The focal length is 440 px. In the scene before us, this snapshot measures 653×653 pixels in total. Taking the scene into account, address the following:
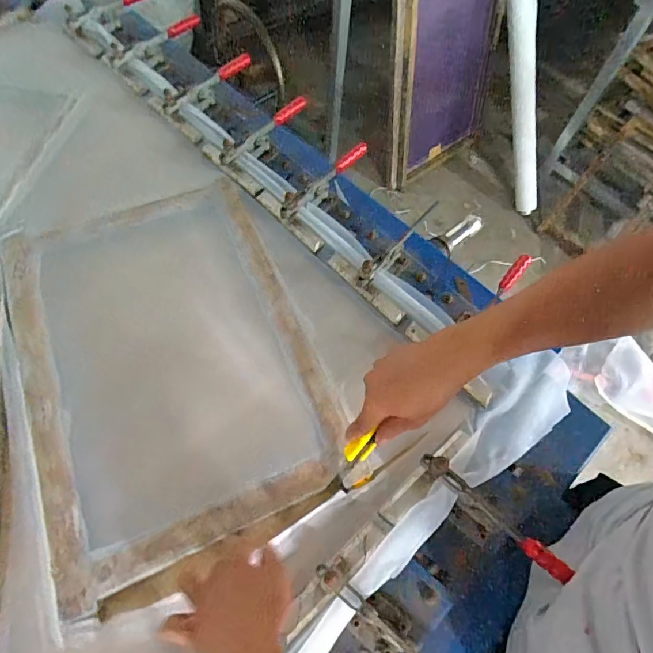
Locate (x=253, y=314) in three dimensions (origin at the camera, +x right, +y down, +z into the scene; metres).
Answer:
(-0.107, -0.018, 0.647)

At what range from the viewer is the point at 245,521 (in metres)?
0.51

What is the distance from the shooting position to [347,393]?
0.59 m

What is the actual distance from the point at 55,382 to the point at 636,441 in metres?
1.50

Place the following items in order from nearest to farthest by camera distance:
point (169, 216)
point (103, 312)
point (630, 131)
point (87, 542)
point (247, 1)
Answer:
point (87, 542)
point (103, 312)
point (169, 216)
point (630, 131)
point (247, 1)

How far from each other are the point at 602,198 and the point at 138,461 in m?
1.82

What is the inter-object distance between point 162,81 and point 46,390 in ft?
2.02

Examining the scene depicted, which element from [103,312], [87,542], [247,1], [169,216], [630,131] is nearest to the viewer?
[87,542]

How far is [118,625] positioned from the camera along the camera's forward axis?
455 millimetres

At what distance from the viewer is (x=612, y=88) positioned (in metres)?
1.72

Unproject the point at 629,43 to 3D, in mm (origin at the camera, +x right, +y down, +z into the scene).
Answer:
(1078, -1009, 1576)

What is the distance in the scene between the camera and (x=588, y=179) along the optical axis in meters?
1.67

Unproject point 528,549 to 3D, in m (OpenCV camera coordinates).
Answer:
(0.218, 0.239, 0.475)

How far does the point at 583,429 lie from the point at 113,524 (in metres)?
0.62

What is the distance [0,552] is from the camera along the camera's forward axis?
0.49 metres

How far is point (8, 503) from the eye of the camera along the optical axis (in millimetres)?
514

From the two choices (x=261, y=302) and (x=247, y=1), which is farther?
(x=247, y=1)

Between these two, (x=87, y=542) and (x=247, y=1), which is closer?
(x=87, y=542)

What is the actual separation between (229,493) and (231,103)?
72.6 centimetres

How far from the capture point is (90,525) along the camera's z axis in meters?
0.50

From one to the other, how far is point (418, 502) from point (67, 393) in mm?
465

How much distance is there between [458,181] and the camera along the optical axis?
177.7 centimetres

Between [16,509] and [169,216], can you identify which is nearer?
[16,509]
